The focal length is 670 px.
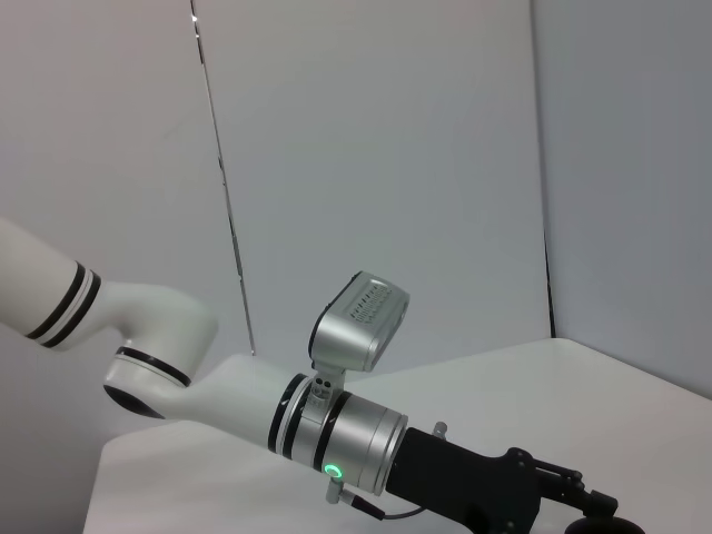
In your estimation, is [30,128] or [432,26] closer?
[30,128]

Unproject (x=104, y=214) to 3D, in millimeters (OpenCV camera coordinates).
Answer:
(-285, -60, 744)

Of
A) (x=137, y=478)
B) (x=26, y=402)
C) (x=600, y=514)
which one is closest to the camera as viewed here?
(x=600, y=514)

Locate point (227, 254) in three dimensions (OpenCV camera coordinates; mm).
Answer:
(-159, -17, 789)

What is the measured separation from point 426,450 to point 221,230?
17.09 inches

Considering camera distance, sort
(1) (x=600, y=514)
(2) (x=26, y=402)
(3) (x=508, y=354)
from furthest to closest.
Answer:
(3) (x=508, y=354) → (2) (x=26, y=402) → (1) (x=600, y=514)

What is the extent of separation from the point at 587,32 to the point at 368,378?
1.579 feet

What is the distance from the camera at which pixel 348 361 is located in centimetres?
42.9

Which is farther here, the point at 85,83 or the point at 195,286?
the point at 195,286

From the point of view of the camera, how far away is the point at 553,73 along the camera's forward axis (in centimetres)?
82.6

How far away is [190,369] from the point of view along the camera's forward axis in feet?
1.589

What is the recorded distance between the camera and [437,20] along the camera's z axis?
810 mm

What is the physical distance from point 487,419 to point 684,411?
0.622 ft

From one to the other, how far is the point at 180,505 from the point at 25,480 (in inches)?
10.62

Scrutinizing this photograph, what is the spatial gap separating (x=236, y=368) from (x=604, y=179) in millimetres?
505

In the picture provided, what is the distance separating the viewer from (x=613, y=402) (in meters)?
0.707

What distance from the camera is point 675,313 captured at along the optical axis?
0.708m

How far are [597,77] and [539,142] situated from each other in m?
0.140

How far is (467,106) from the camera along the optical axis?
840 mm

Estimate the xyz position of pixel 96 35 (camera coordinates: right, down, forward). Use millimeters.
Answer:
(-278, -243, 708)

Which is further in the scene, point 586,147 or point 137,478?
point 586,147

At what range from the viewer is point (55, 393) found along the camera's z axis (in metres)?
0.756

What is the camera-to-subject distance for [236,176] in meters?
0.776
